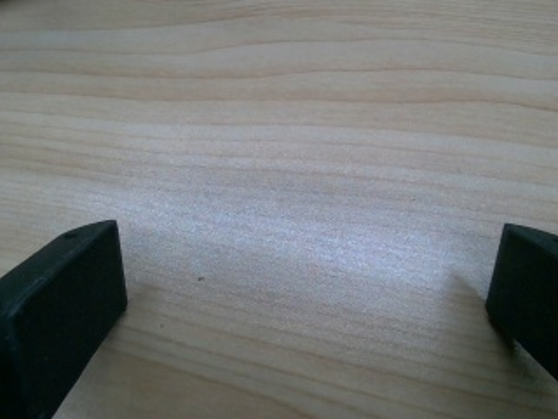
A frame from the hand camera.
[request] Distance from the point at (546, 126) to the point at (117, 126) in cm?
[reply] About 15.1 centimetres.
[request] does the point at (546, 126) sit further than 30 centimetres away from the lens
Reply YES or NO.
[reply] NO.
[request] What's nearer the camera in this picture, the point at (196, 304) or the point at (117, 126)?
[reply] The point at (196, 304).
